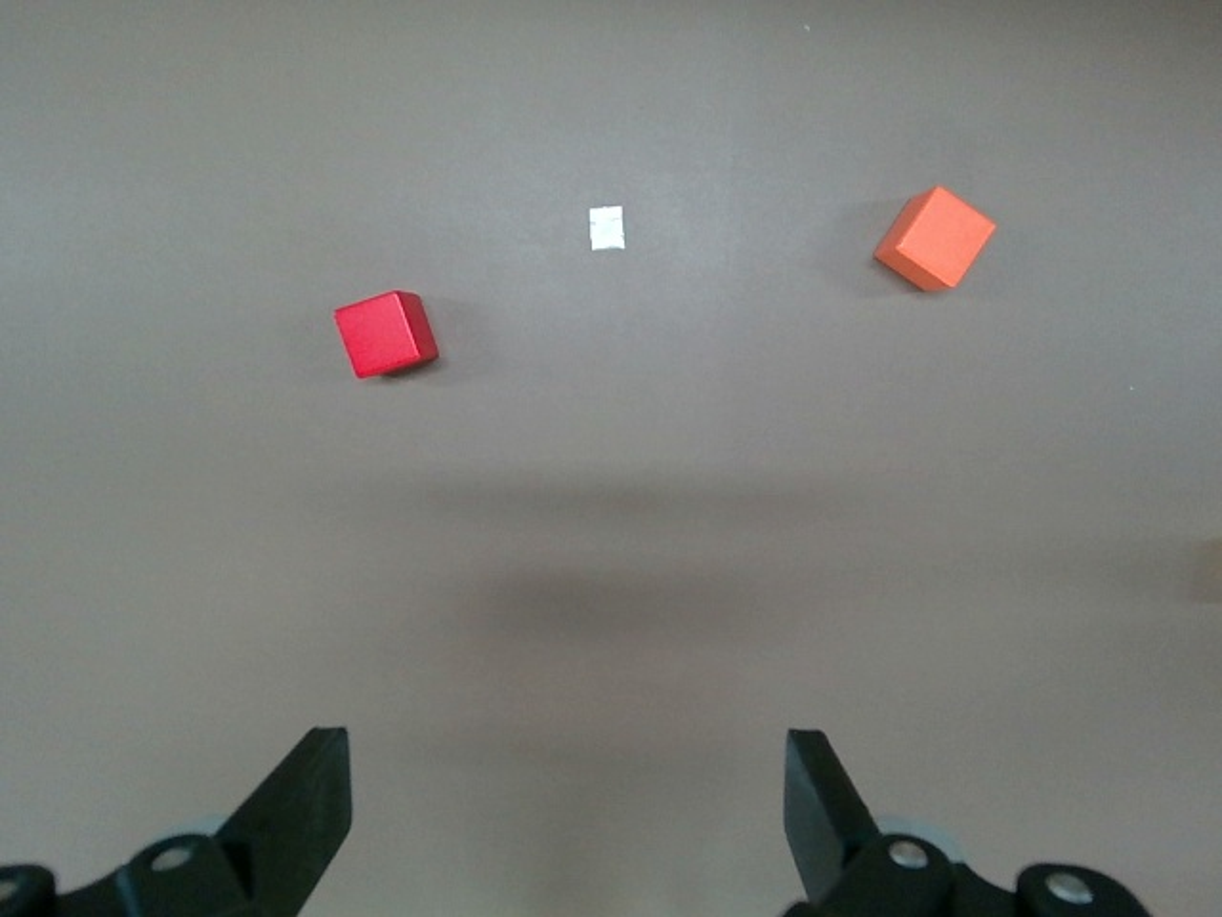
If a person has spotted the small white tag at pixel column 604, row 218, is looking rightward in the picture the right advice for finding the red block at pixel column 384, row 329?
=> no
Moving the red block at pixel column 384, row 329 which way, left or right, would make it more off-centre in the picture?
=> left
